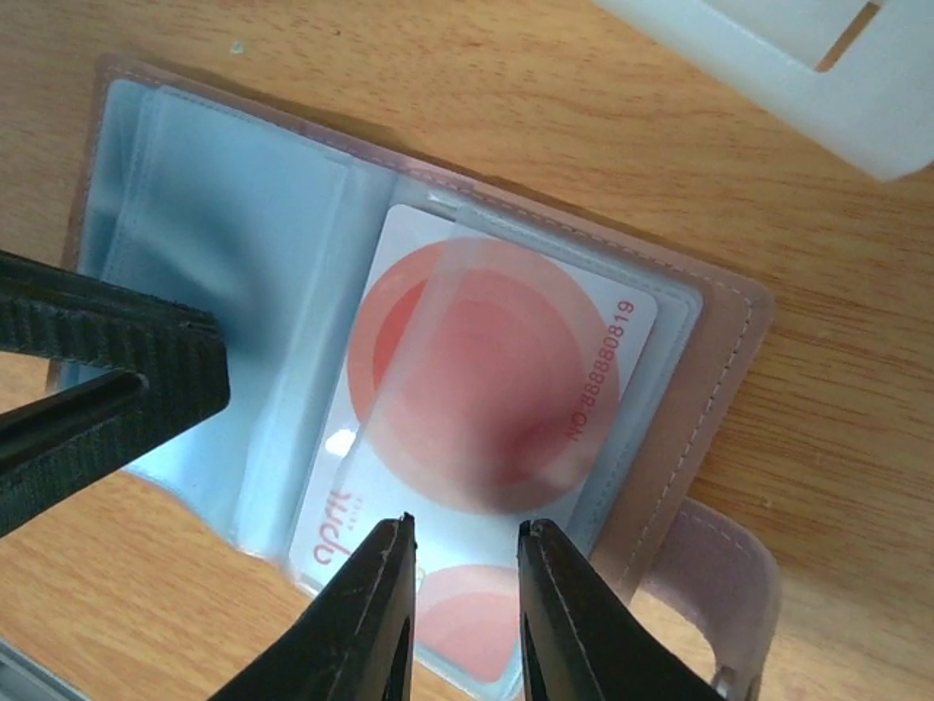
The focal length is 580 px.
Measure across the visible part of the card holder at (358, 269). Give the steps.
Actual span ≈ 10.0 cm
Edge pixels: (303, 586), (452, 172)
Span in pixels = sqrt((452 - 303)^2 + (586 - 172)^2) = 440 px
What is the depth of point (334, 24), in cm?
11.9
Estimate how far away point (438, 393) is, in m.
0.115
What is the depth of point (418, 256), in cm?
11.4
